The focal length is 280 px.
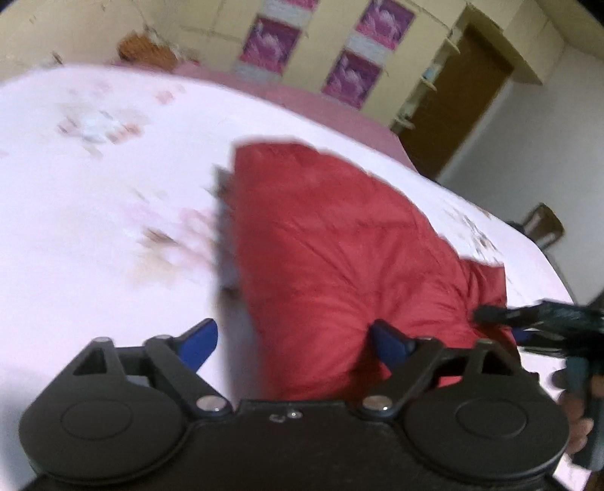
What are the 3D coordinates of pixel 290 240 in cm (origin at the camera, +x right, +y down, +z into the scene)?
(-0.4, -1.1, 16.4)

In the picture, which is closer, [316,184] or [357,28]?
[316,184]

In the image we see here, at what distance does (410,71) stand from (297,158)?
8.082 ft

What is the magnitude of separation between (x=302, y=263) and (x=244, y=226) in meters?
0.056

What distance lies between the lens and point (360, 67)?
189.6 cm

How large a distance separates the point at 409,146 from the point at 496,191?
1.137m

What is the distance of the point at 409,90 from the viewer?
2018 millimetres

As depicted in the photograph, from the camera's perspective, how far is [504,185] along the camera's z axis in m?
2.275

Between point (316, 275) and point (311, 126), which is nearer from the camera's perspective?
point (316, 275)

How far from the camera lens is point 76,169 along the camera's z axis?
207 mm

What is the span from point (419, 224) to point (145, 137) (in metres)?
0.318

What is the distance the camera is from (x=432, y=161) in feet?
9.928

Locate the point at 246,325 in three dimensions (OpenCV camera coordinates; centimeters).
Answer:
(-3.5, 4.5, 18.7)

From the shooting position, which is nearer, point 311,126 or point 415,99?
point 311,126

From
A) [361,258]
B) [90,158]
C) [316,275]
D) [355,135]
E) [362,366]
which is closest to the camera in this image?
[362,366]

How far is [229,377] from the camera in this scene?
0.523 ft

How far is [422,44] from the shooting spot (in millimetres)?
1679

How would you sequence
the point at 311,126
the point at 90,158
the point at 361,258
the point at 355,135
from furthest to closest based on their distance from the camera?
the point at 355,135 > the point at 311,126 > the point at 90,158 > the point at 361,258

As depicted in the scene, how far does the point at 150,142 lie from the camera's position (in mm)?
277

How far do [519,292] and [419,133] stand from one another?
290.5cm

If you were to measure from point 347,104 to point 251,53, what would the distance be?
934mm

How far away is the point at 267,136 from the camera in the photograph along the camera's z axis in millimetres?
392

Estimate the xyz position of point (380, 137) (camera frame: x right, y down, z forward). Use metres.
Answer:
(0.540, -0.796, 1.649)
